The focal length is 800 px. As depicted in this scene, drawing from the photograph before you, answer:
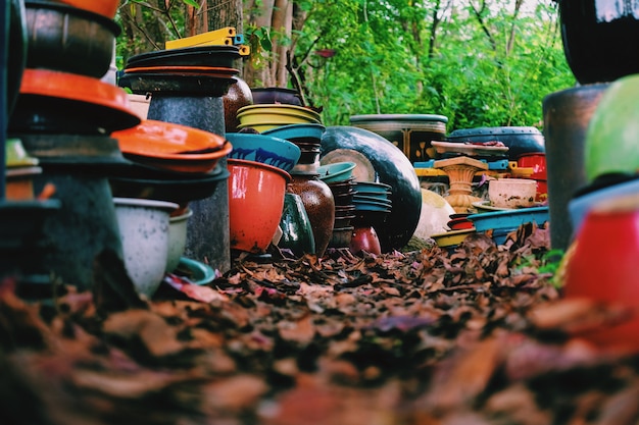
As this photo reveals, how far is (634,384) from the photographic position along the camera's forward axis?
111 cm

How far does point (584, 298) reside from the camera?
4.59ft

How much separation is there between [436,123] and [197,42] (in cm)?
454

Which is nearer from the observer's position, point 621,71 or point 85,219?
point 85,219

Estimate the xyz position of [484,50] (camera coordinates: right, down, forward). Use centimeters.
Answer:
(319, -314, 1552)

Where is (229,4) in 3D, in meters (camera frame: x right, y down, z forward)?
(-0.69, -1.59, 6.12)

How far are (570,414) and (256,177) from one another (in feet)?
10.2

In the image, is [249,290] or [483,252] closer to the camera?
[249,290]

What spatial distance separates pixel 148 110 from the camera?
150 inches

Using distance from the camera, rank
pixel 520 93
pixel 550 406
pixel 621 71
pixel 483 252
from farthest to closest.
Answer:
pixel 520 93 > pixel 483 252 > pixel 621 71 > pixel 550 406

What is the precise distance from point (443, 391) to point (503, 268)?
2.17 metres

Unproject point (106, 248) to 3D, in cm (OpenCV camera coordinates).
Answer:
(-54, 9, 202)

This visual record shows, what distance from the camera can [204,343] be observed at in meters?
1.60

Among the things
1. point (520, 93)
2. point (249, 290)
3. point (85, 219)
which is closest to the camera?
point (85, 219)

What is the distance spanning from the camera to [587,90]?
8.46ft

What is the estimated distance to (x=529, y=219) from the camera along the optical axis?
4430mm

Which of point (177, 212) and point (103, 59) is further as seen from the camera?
point (177, 212)

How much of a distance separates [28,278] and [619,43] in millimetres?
2013

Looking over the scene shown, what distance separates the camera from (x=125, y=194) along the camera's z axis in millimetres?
2504

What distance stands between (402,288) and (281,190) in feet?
3.45

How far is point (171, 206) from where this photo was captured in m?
2.40

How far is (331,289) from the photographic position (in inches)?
141

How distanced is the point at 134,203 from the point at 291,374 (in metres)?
1.14
